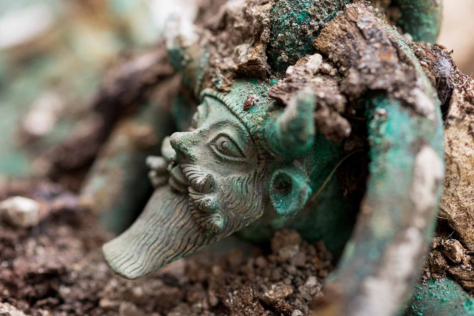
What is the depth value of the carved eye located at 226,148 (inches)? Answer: 7.1
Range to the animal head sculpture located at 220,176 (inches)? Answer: 7.1
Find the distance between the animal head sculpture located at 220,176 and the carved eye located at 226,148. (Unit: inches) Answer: 0.4
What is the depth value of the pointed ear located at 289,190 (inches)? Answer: 6.8
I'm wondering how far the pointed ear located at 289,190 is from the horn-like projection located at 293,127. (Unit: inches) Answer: 0.9
